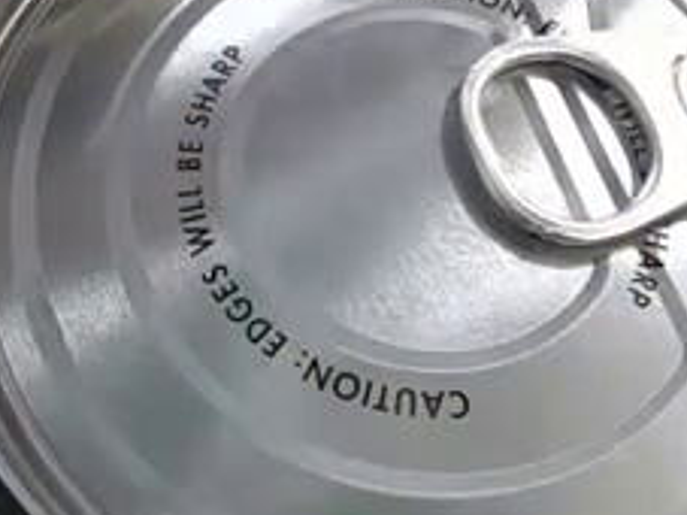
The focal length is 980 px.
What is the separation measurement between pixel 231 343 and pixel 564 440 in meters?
0.026

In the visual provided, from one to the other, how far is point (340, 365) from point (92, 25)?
3.6cm

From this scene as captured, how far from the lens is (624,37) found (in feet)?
0.279

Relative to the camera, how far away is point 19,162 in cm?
8.0

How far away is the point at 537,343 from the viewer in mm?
76

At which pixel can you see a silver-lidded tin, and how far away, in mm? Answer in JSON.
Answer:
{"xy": [434, 234], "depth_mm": 79}

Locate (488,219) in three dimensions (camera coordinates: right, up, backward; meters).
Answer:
(0.012, 0.003, -0.079)

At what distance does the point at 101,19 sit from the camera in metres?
0.084

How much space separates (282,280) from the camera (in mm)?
77

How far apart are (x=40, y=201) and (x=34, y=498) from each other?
0.023 meters

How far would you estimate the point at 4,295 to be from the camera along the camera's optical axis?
0.249 feet

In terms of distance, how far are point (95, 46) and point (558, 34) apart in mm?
40

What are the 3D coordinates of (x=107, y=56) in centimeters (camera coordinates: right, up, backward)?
(-2.0, 1.7, -8.3)

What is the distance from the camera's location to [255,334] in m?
0.075

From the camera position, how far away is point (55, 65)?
0.270 ft
